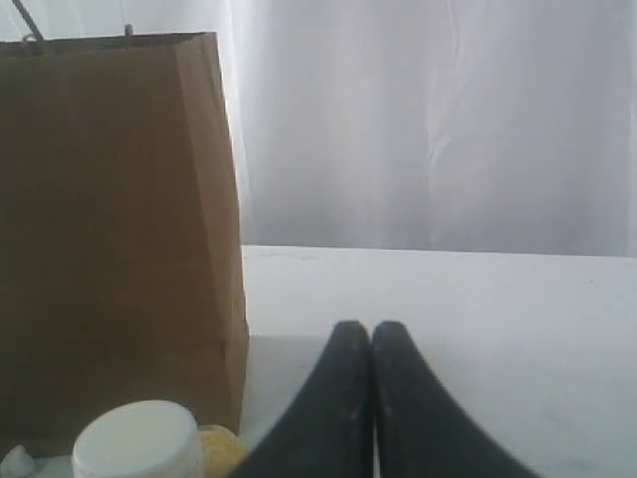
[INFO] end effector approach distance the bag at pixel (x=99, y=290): 9.6 inches
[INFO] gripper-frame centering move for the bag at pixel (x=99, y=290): 6.2 inches left, then 4.3 inches down
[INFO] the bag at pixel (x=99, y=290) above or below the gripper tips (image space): above
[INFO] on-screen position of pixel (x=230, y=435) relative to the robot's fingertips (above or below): below
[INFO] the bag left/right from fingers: 6.2 inches left
